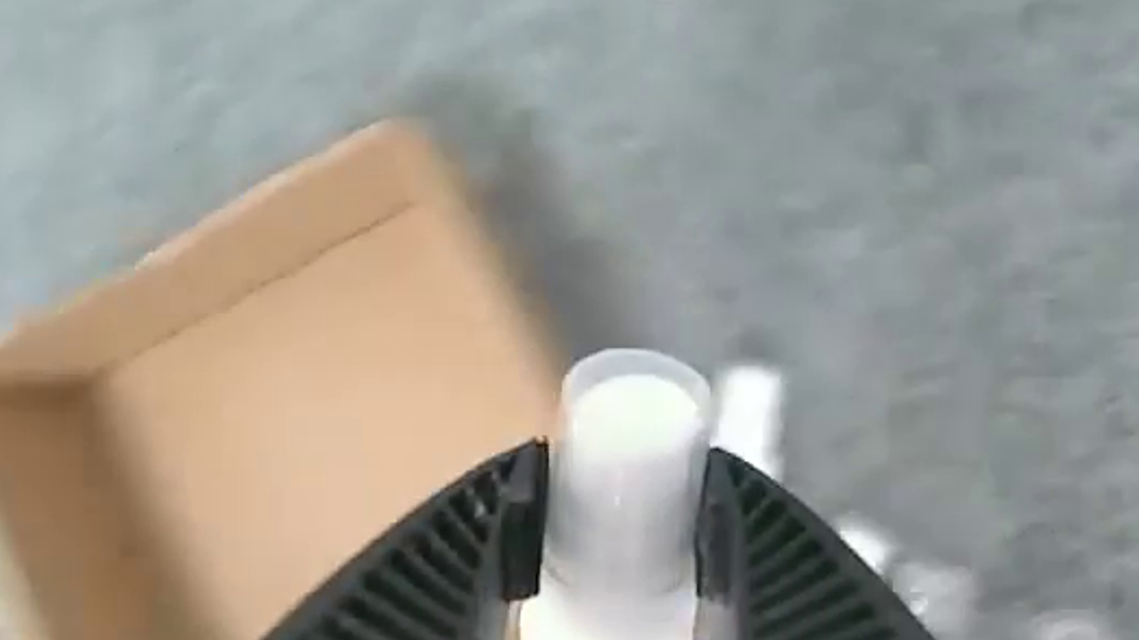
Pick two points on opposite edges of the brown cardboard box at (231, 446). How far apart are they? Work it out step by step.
True size ~ 16.1 cm
Endpoints: (2, 582), (508, 284)
Size in the image = sqrt((508 - 2)**2 + (582 - 284)**2) = 587 px
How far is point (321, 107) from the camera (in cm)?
31.3
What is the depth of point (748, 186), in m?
0.284
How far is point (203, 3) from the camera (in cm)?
32.4
